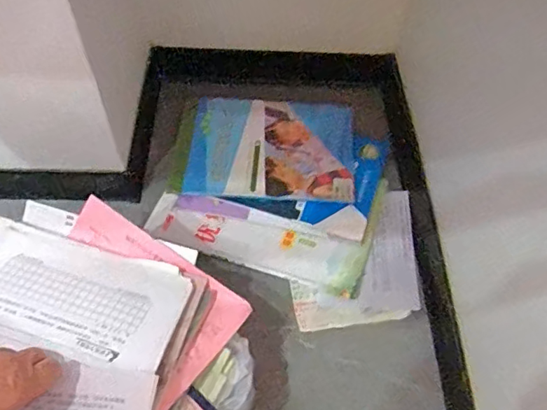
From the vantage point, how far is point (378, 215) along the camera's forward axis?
2.488ft

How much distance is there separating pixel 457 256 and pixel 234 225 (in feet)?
0.943

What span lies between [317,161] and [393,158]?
11.7 cm

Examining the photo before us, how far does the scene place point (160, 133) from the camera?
0.808m

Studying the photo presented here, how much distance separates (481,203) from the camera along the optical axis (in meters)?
0.564

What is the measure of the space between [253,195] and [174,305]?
258 millimetres

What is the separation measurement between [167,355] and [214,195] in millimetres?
300

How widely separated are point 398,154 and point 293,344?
0.321 meters

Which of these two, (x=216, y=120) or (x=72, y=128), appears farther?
(x=216, y=120)

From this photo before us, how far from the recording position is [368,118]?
81.4 centimetres

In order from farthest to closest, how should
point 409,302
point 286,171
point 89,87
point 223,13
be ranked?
point 223,13 → point 286,171 → point 409,302 → point 89,87

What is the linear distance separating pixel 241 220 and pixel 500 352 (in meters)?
0.357

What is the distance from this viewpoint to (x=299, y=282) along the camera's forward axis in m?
0.682

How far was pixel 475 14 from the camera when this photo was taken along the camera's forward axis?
85.1cm

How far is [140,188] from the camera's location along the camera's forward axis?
73.6cm

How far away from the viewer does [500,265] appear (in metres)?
0.515

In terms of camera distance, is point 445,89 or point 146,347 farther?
point 445,89

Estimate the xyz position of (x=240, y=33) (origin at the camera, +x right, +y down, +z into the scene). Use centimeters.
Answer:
(-5.3, -27.8, 85.7)

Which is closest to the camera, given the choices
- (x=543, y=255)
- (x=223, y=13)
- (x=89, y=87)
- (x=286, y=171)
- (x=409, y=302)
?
(x=543, y=255)

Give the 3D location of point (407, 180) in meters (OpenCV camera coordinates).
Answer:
(0.195, -0.036, 0.767)

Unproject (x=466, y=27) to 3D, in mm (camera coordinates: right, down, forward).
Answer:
(316, -290, 866)

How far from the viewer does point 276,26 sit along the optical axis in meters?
0.860

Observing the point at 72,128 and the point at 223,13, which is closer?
the point at 72,128
